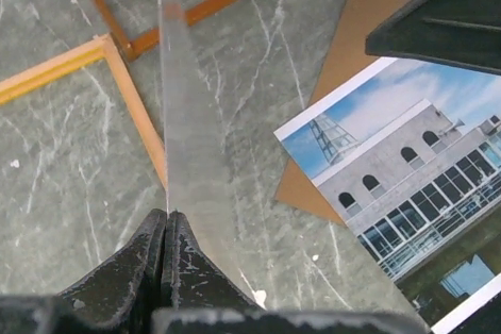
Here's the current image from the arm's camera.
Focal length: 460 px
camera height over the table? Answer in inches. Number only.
22.1
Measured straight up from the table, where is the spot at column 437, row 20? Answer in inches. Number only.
13.2
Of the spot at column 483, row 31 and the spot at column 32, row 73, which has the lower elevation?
spot at column 32, row 73
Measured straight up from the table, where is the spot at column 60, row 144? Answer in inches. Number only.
0.0
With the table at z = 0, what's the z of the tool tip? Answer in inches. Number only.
16.3
